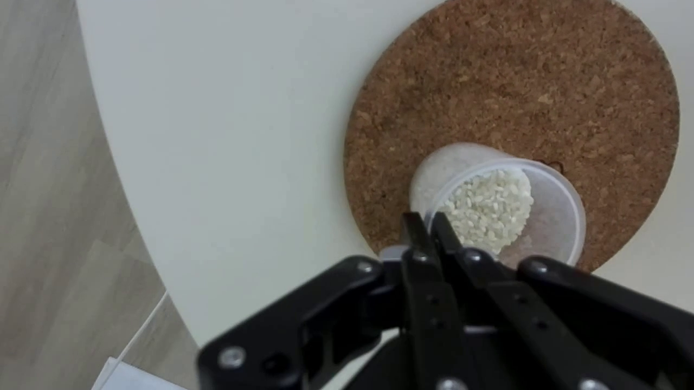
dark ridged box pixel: not found
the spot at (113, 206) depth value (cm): 101.9
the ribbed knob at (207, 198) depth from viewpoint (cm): not in frame
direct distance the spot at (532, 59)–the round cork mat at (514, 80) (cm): 1.3
